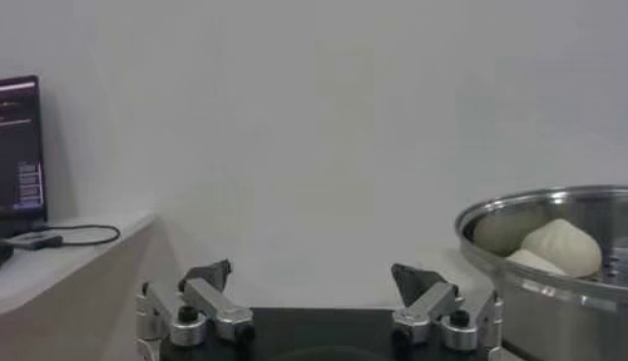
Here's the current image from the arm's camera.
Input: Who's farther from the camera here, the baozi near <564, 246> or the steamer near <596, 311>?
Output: the baozi
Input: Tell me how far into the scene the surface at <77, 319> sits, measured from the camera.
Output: 77.4 centimeters
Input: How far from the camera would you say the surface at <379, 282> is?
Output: 71.4 centimeters
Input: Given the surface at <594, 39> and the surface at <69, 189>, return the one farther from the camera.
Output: the surface at <69, 189>
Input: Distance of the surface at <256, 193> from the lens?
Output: 70.9 centimeters
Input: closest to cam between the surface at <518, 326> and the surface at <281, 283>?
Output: the surface at <518, 326>
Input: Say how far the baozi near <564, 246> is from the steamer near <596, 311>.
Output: 18.7 centimeters
